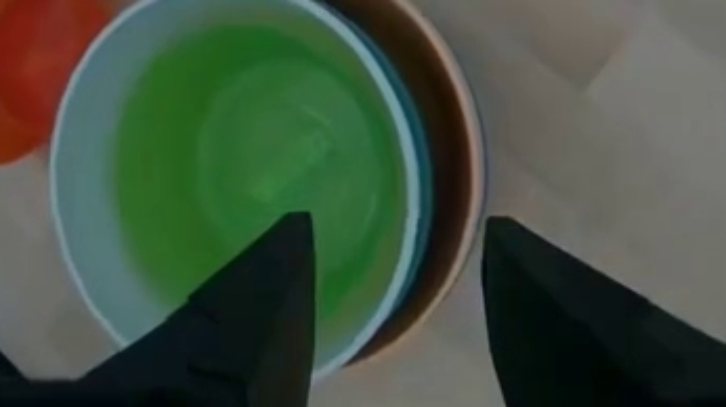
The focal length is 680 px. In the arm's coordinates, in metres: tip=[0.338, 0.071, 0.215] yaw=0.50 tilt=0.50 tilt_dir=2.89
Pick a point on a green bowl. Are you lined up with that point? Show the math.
Green bowl: pixel (259, 147)
Going straight down, the gripper lands at: (525, 161)
Offset right in the picture ≈ -0.115 m
Offset up in the picture ≈ 0.005 m
Picture right, in the arm's axes = (cos(yaw), sin(yaw)) = (cos(0.50), sin(0.50)) = (0.878, 0.479)
Picture up, in the arm's axes = (-sin(yaw), cos(yaw)) = (-0.479, 0.878)
Move = offset right × picture right + offset up × picture up = -0.115 × (0.878, 0.479) + 0.005 × (-0.479, 0.878) = (-0.103, -0.051) m
Goal = tip + move = (0.338, 0.071) + (-0.103, -0.051) = (0.235, 0.020) m
Length of the move = √((-0.103)² + (-0.051)²) = 0.115 m
Lined up (within 0.02 m)? 0.115 ≥ 0.02, so no
